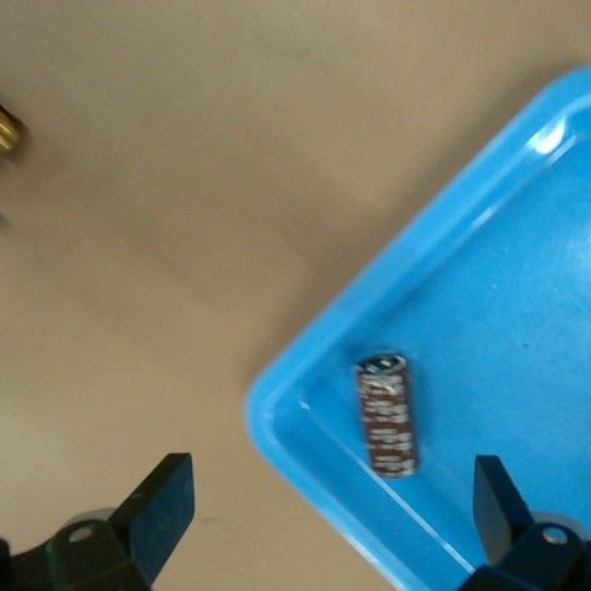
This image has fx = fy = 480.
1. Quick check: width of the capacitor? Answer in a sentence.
It measures about 0.027 m.
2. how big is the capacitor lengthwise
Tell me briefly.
Probably 0.066 m.
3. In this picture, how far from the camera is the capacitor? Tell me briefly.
Looks like 0.248 m.
